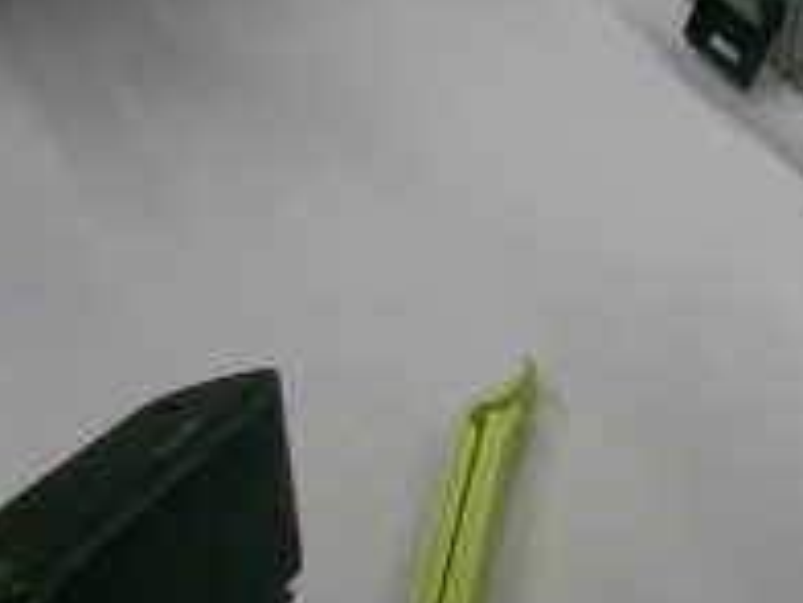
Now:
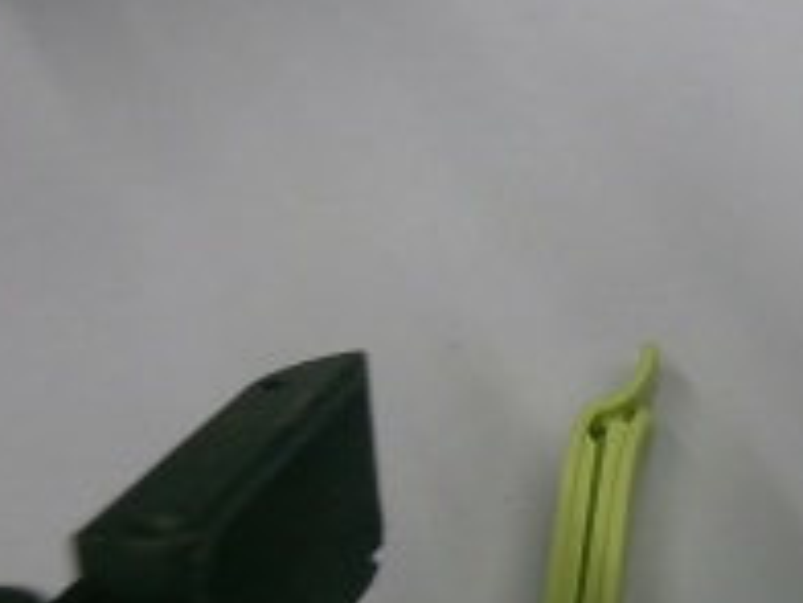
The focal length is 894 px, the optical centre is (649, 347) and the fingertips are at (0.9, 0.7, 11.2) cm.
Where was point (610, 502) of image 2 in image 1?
[484, 470]
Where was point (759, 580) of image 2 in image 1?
[611, 543]
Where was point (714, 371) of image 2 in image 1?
[587, 390]
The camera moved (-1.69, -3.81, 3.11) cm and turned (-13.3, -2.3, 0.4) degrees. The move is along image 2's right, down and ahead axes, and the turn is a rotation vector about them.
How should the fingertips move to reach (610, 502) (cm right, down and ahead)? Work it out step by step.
Same point in image 1: (484, 470)
Lens distortion: small
Without the rotation = (484, 470) rotated by (13.3, 2.3, -0.4) degrees = (522, 262)
Parallax in y = 262 - 502 = -240 px
Pixels from centre = 262 - 347 = -85 px
Depth = (focal length * move down - pixels from centre * move ahead) / parallax = (894 * (-3.81) - (-85) * 3.11) / (-240) = (-3406.14 - (-264.35)) / (-240) = -3141.79 / (-240) = 13.1 cm
Right of the camera = (x - centre x) * depth / focal length = (610 - 649) * 13.1 / 894 = -0.6 cm
Down from the camera = (y - centre y) * depth / focal length = (502 - 347) * 13.1 / 894 = 2.3 cm
Offset = (right, down, depth) - fingertips = (-0.6, 2.3, 13.1) - (0.9, 0.7, 11.2) = (-1.5, 1.6, 1.9) cm
Between the fingers? no
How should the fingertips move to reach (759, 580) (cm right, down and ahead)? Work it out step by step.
Same point in image 1: (611, 543)
Lens distortion: small
Without the rotation = (611, 543) rotated by (13.3, 2.3, -0.4) degrees = (648, 332)
Parallax in y = 332 - 580 = -248 px
Pixels from centre = 332 - 347 = -15 px
Depth = (focal length * move down - pixels from centre * move ahead) / parallax = (894 * (-3.81) - (-15) * 3.11) / (-248) = (-3406.14 - (-46.65)) / (-248) = -3359.49 / (-248) = 13.5 cm
Right of the camera = (x - centre x) * depth / focal length = (759 - 649) * 13.5 / 894 = 1.7 cm
Down from the camera = (y - centre y) * depth / focal length = (580 - 347) * 13.5 / 894 = 3.5 cm
Offset = (right, down, depth) - fingertips = (1.7, 3.5, 13.5) - (0.9, 0.7, 11.2) = (0.8, 2.8, 2.3) cm
Between the fingers? no
